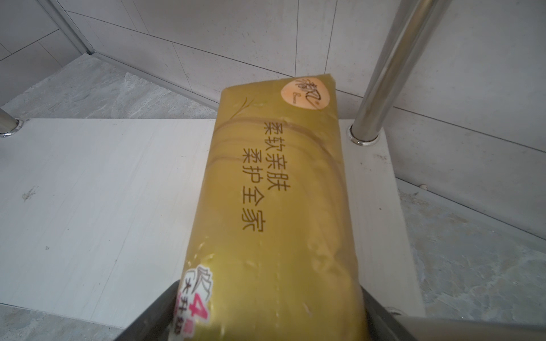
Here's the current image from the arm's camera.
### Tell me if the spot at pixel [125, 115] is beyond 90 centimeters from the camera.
No

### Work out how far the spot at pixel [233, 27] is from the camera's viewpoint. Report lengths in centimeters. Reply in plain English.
Looking through the camera, the spot at pixel [233, 27] is about 24.7 centimeters away.

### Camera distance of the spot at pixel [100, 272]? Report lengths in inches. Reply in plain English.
From where the picture was taken, the spot at pixel [100, 272] is about 6.3 inches away.

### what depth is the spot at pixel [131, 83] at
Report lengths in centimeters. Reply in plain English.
Relative to the camera, the spot at pixel [131, 83] sits at a depth of 42.3 centimeters.

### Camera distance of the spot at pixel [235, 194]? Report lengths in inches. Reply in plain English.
The spot at pixel [235, 194] lies at roughly 3.1 inches from the camera.

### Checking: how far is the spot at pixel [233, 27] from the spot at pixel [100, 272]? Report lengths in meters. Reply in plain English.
Going straight from the spot at pixel [233, 27] to the spot at pixel [100, 272] covers 0.288 meters.

